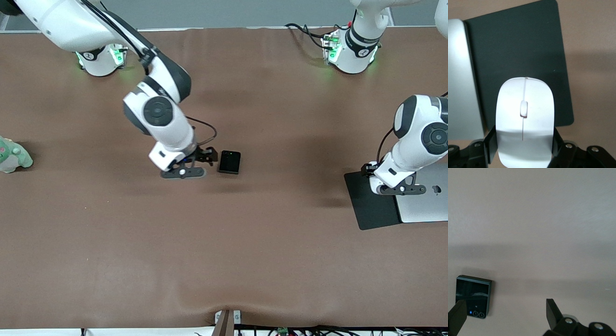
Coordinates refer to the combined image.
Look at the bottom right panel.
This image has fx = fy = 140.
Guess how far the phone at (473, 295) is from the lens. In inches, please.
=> 10.6in.
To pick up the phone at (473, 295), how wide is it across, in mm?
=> 71mm.
